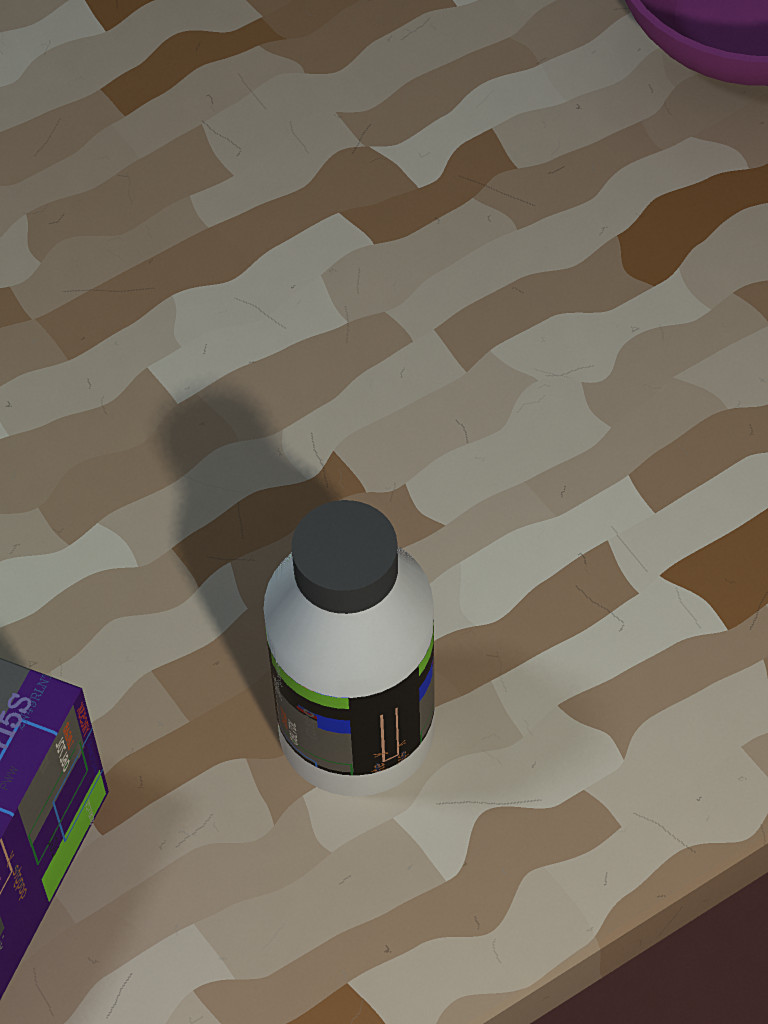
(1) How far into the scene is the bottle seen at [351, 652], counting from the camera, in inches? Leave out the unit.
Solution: 29.0
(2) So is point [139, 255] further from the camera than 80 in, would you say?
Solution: no
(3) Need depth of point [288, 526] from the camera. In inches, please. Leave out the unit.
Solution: 33.8
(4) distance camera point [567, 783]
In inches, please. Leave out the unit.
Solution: 31.7
